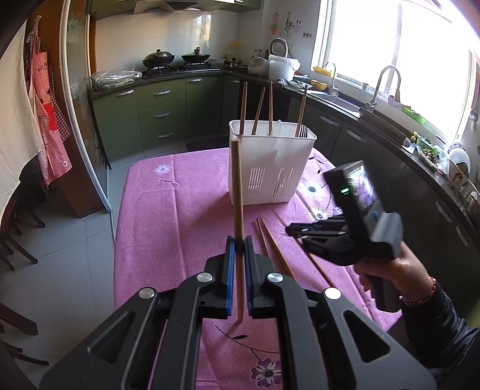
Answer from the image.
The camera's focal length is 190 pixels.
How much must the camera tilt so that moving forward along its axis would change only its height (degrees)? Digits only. 46
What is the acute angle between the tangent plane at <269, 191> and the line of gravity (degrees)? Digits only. 1
